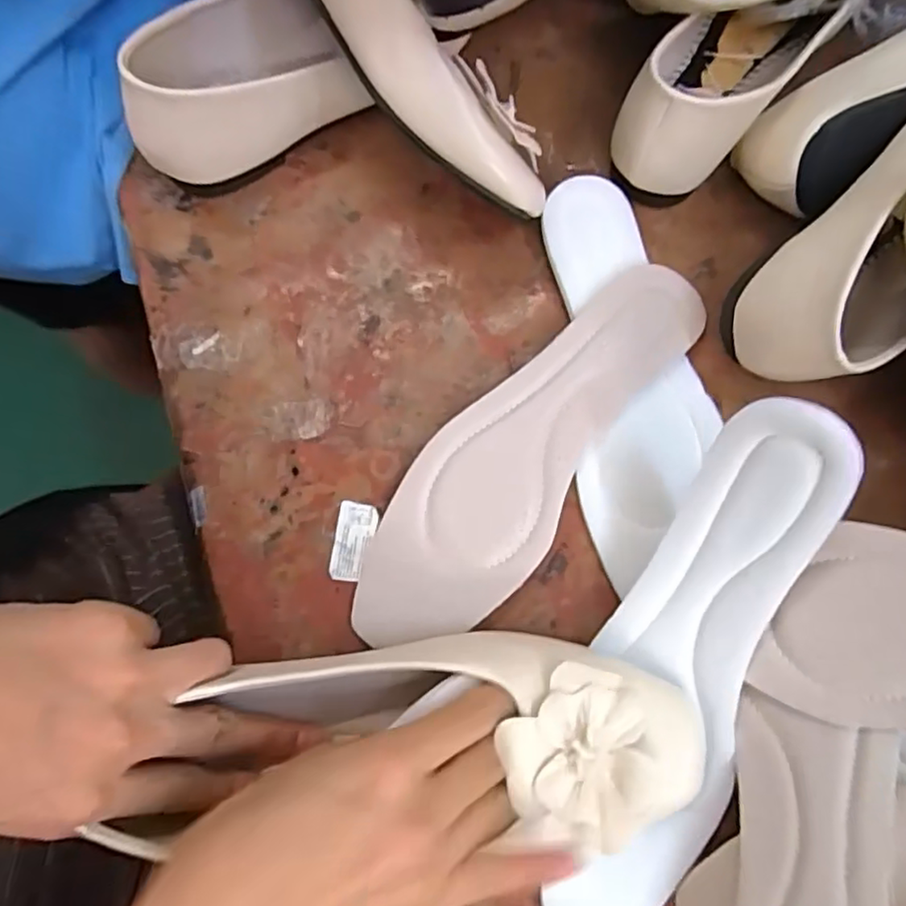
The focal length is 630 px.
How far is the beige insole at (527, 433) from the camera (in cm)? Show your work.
Opposite edges: (650, 264), (382, 647)
Actual span ~ 24.4 cm
Span in the image = sqrt((650 - 382)**2 + (647 - 264)**2) = 467 px
Depth = focal length * actual span / span in the image = 630 * 24.4 / 467 = 32.9 cm
